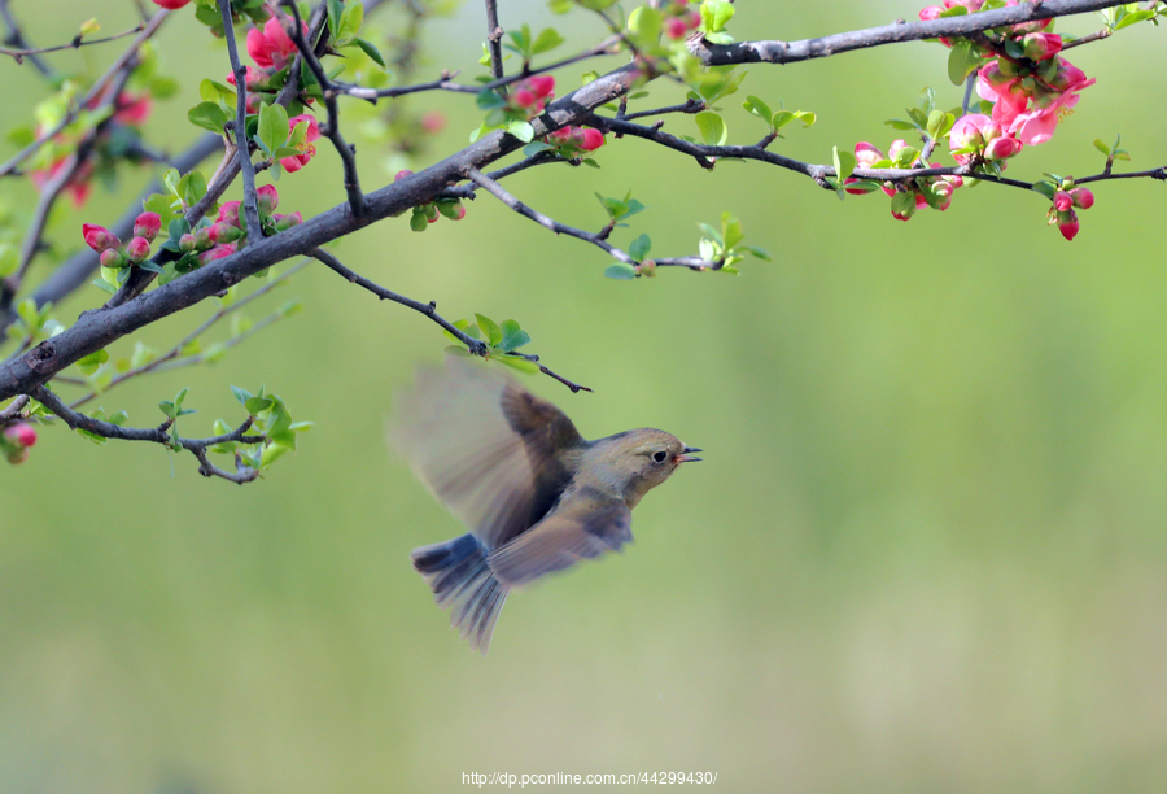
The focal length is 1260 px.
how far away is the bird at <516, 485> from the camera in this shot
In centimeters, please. Roughly 62.9 cm.
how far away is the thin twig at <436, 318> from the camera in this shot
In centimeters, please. Roughly 48.3 cm.
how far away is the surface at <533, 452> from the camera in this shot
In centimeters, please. Roughly 63.1 cm.
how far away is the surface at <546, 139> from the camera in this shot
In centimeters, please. Roughly 46.6 cm.
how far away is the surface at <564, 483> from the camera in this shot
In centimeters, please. Roughly 64.7 cm.
